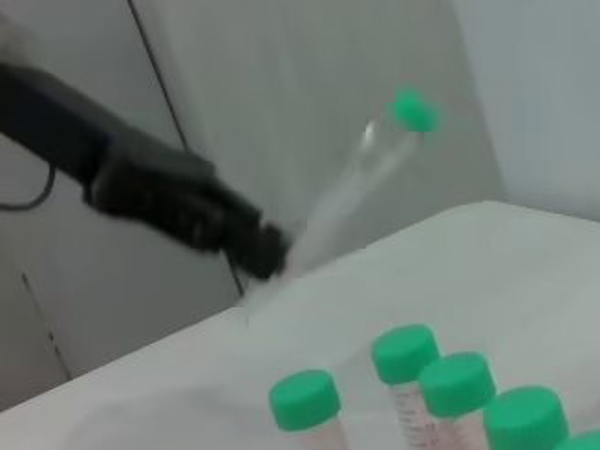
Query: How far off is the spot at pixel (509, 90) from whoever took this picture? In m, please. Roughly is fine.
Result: 0.8
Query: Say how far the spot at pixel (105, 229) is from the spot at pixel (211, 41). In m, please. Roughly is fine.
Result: 0.4
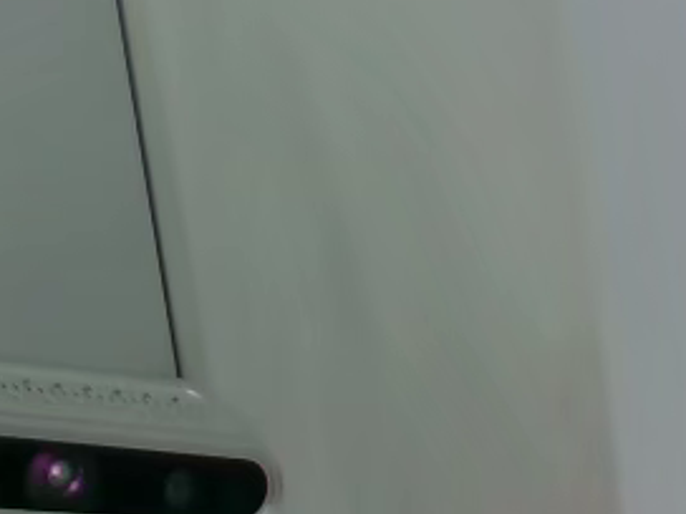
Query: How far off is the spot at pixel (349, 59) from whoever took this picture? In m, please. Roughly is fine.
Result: 1.4
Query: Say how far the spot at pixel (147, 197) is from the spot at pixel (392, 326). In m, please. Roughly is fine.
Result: 0.6
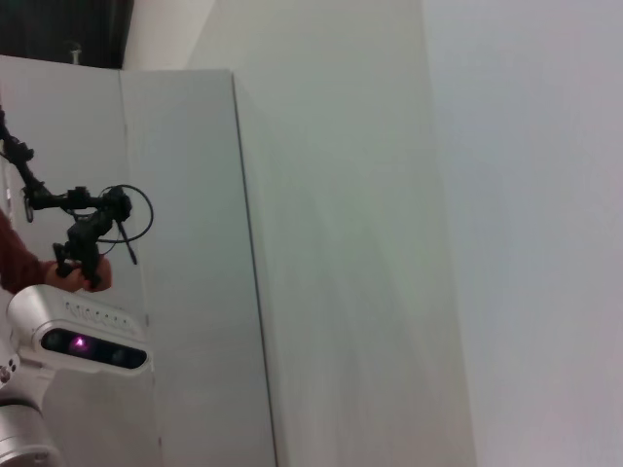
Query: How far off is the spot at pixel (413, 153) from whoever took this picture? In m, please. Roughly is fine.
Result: 1.0
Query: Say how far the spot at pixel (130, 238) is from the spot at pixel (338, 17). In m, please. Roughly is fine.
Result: 0.9
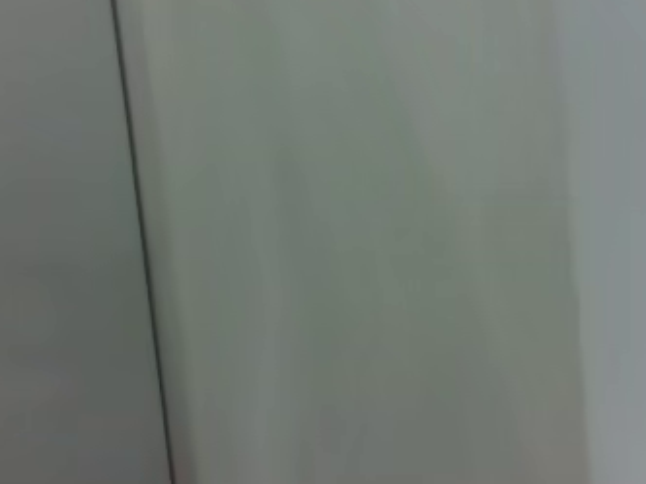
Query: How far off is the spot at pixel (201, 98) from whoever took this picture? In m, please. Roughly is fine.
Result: 1.5
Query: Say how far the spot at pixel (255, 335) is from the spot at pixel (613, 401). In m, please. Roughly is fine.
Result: 0.9
